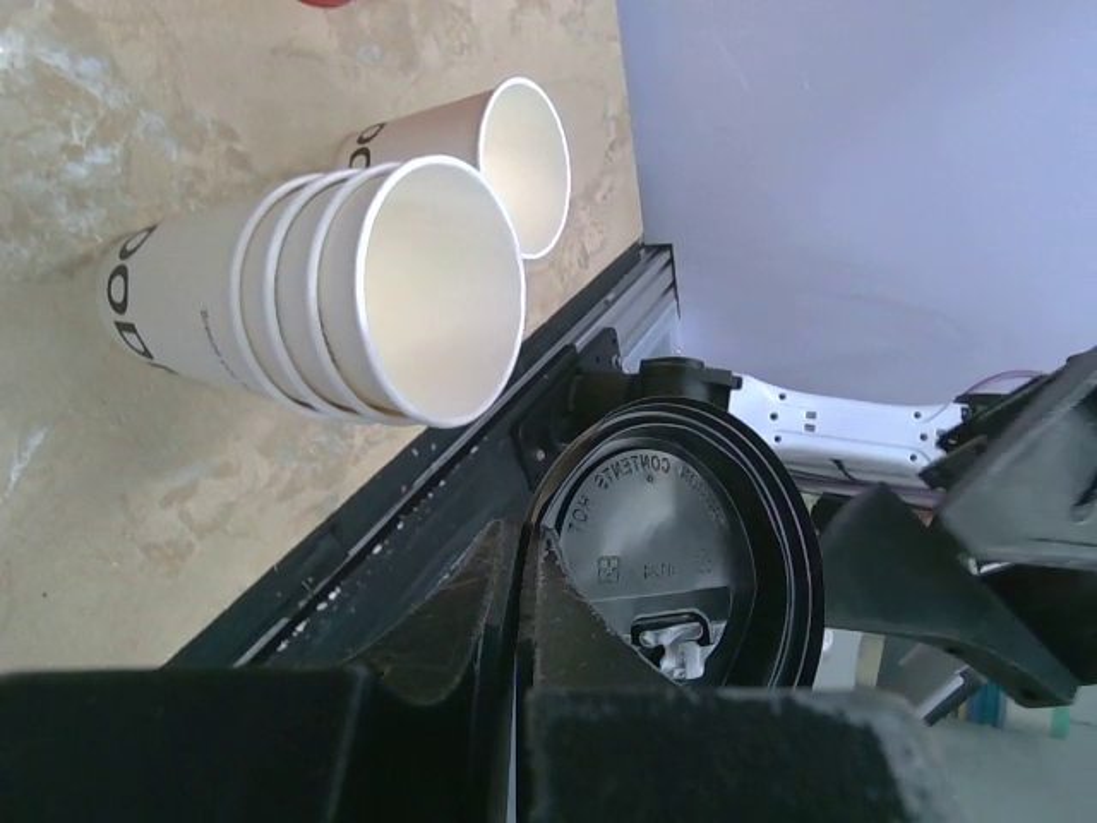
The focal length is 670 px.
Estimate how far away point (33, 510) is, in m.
0.258
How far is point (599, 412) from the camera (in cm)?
59.8
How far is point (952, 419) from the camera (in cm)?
53.1
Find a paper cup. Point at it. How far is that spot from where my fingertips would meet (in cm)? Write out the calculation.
Where the fingertips would meet: at (522, 527), depth ≈ 14.8 cm
Paper cup: at (420, 330), depth ≈ 25.1 cm
Ahead = object depth − fingertip depth = 25.1 − 14.8 = 10.3 cm
Right of the fingertips ≈ -4.4 cm
Down from the fingertips ≈ -5.7 cm
Total distance = √(ahead² + right² + down²) = √(10.3² + (-4.4)² + (-5.7)²) = 12.6 cm
